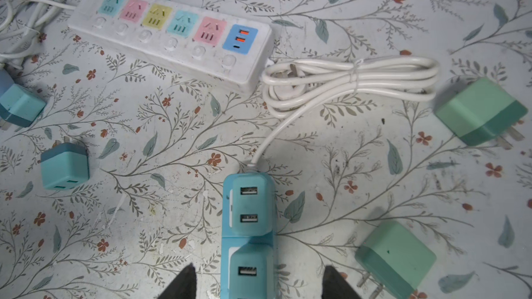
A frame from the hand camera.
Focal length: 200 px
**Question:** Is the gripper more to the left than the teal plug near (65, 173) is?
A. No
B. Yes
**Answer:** A

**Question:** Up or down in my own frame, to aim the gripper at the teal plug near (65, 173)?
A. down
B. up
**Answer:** A

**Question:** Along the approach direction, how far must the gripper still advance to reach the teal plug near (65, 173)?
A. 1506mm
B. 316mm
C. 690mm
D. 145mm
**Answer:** D

